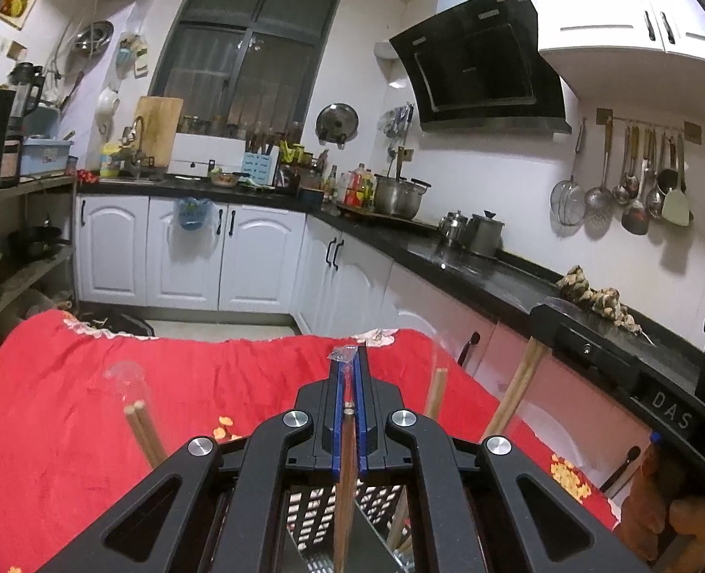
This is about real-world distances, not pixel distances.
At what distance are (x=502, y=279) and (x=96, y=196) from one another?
5.603 feet

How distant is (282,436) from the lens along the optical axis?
7.0 cm

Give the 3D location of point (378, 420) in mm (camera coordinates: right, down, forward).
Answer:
(8, 38, 79)

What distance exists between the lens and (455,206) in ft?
4.487

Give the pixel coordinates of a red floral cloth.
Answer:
[74,418]

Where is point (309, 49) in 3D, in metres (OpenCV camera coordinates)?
(-0.305, -1.764, 1.732)

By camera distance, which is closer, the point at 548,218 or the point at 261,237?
the point at 548,218

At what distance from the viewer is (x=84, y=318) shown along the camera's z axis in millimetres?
1110

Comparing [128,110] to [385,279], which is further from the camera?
[128,110]

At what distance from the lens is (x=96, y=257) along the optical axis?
3.704 feet

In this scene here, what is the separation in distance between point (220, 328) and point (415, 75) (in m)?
1.726

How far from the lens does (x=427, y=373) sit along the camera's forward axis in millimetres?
504

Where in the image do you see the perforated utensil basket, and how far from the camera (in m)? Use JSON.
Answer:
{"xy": [373, 541], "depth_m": 0.136}

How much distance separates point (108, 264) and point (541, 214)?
1.970 m

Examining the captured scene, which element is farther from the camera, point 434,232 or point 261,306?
point 261,306

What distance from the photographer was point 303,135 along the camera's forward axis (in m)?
1.875

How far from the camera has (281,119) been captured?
1864 mm

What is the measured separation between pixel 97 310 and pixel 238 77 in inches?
69.58

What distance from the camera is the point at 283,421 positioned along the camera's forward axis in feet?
0.251
